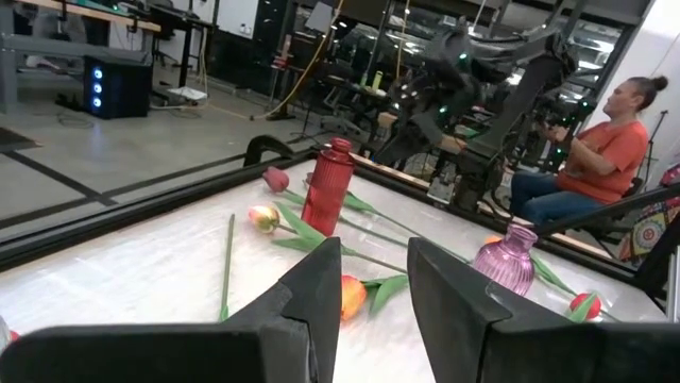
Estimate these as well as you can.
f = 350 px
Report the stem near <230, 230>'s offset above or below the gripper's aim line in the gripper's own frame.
down 135 mm

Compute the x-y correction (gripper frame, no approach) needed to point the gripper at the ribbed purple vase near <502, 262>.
right 152 mm, down 130 mm

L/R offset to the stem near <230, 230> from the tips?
left 155 mm

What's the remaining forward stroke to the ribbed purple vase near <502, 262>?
213 mm

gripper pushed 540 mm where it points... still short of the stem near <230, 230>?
no

